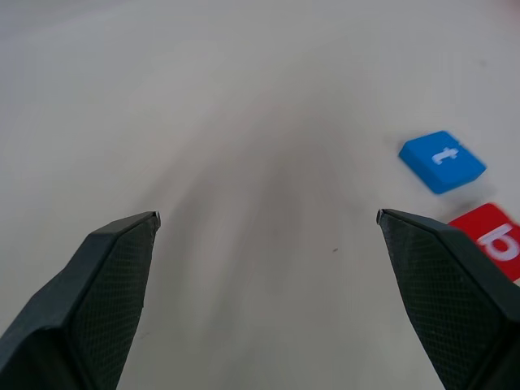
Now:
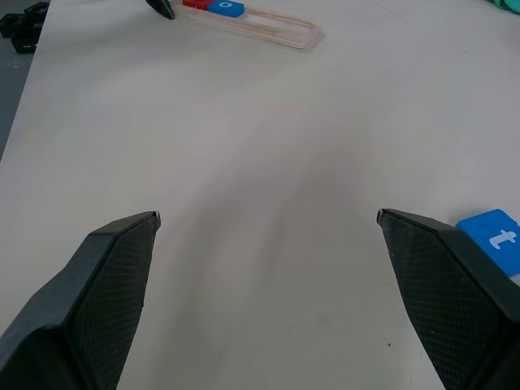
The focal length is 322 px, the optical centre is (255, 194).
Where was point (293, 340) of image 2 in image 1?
[253, 250]
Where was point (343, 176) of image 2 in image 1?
[301, 110]
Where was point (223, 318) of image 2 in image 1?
[186, 235]
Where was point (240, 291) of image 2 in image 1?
[202, 212]
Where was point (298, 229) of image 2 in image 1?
[257, 157]
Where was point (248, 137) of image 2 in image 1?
[207, 78]
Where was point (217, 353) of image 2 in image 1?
[180, 265]
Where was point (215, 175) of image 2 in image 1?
[175, 113]
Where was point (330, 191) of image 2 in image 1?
[288, 123]
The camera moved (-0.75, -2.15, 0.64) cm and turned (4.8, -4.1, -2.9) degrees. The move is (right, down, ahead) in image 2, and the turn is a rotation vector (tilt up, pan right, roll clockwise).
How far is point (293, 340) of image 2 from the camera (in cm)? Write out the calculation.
Match in image 1: (253, 250)
Lens distortion: small
Corrected for the turn = (253, 250) rotated by (-4.8, 4.1, 2.9) degrees = (273, 279)
Parallax in y = 279 − 340 = -61 px
Pixels from centre = 279 − 194 = 85 px
Depth = (focal length × move down − pixels from centre × move ahead) / parallax = (322 × (-2.15) − 85 × 0.64) / (-61) = (-692.3 − 54.4) / (-61) = -746.7 / (-61) = 12.2 cm
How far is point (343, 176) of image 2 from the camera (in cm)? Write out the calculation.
Match in image 1: (301, 110)
Lens distortion: small
Corrected for the turn = (301, 110) rotated by (-4.8, 4.1, 2.9) degrees = (327, 140)
Parallax in y = 140 − 176 = -36 px
Pixels from centre = 140 − 194 = -54 px
Depth = (focal length × move down − pixels from centre × move ahead) / parallax = (322 × (-2.15) − (-54) × 0.64) / (-36) = (-692.3 − (-34.56)) / (-36) = -657.74 / (-36) = 18.3 cm
